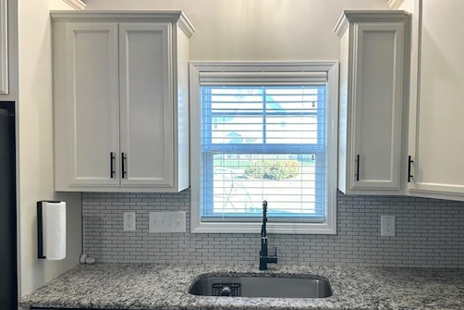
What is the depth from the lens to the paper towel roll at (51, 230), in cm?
189.6
